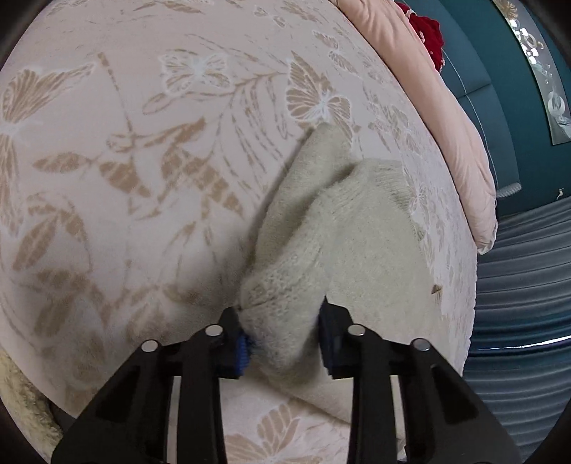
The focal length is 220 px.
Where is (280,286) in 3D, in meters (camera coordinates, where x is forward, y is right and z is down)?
(0.090, -0.002, 0.023)

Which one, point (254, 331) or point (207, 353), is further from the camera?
point (254, 331)

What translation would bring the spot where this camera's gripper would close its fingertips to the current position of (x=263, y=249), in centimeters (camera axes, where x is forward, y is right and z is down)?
(0.1, -1.2, -2.4)

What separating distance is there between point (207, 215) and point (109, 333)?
91 mm

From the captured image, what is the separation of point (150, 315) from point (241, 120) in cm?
14.7

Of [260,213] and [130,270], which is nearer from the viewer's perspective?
[130,270]

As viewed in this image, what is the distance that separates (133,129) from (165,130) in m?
0.022

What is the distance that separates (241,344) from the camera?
7.7 centimetres

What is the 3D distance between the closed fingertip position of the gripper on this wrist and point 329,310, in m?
0.040

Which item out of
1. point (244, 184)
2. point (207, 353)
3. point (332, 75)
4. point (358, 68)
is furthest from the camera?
point (358, 68)

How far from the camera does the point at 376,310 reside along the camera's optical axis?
180 millimetres

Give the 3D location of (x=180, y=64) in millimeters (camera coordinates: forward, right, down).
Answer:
(122, -83, -134)

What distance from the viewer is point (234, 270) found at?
5.11 inches

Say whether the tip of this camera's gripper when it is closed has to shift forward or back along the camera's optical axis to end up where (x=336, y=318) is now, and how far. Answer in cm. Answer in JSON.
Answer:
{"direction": "back", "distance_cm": 4.1}

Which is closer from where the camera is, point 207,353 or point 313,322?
point 207,353

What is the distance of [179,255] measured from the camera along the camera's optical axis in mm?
111

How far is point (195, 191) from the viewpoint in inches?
4.81

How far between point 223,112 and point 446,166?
3.497 feet

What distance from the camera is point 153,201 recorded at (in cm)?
10.6

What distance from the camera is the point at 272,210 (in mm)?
144

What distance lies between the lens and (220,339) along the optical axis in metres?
0.074

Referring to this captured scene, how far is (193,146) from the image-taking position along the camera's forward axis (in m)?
0.125

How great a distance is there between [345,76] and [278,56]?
0.154 metres

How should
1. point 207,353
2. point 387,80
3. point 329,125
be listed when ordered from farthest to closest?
point 387,80, point 329,125, point 207,353

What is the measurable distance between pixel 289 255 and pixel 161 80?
152 mm

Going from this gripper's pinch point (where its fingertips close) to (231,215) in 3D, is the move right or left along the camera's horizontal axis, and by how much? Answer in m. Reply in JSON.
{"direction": "left", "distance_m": 0.033}

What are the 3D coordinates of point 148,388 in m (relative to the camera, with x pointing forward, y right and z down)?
(0.045, -0.042, 0.048)
